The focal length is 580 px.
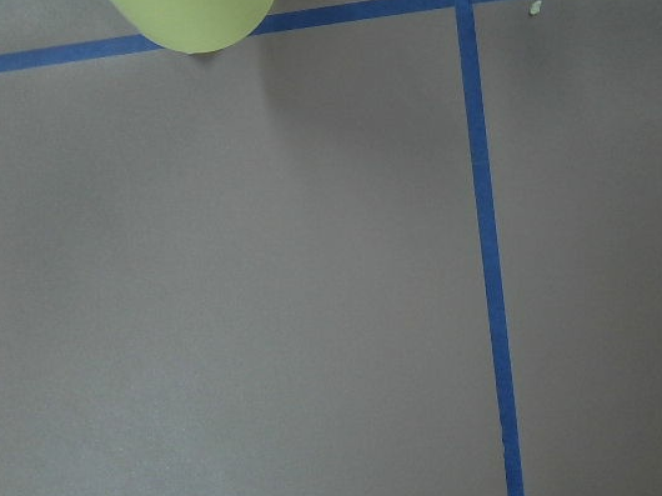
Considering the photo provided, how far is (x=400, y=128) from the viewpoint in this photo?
332 millimetres

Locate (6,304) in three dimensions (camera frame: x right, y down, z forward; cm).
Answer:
(-19.9, 3.4, 36.2)

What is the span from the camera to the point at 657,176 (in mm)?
325

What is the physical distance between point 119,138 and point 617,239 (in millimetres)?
296

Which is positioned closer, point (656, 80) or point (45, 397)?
point (656, 80)

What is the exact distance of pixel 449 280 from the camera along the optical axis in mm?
341

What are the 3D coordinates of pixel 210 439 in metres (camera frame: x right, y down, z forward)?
(-0.074, 0.118, 0.364)

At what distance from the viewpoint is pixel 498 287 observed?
1.114 ft

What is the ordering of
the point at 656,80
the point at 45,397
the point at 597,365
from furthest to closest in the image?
the point at 45,397 → the point at 597,365 → the point at 656,80

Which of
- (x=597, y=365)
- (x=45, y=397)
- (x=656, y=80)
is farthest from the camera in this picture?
(x=45, y=397)

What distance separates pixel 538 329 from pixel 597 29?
174 mm

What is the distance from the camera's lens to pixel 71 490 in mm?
374

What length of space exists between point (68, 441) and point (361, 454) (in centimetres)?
18.4

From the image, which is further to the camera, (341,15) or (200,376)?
(200,376)

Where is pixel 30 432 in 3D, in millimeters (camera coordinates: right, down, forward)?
(-188, 116, 371)

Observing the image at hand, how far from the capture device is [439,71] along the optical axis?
0.327 m

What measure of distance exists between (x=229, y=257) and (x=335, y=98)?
113 millimetres

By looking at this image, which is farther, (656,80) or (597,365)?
(597,365)

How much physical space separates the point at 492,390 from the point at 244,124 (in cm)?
21.6

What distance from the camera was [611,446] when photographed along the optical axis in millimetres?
347

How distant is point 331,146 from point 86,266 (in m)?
0.165

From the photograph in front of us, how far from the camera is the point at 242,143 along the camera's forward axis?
1.114 ft

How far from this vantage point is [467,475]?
355mm
